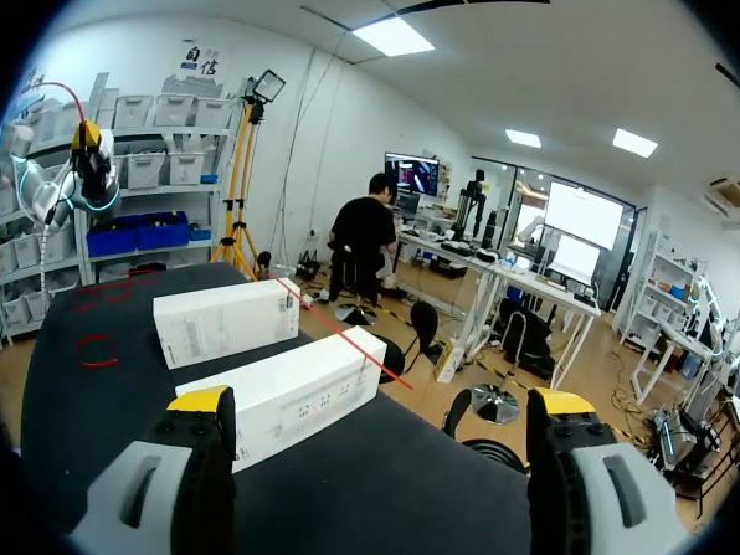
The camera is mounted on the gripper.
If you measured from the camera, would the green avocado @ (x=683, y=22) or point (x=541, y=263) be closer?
no green avocado in this image

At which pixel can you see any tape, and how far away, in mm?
(x=355, y=345), 343 mm

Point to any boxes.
(x=220, y=322)

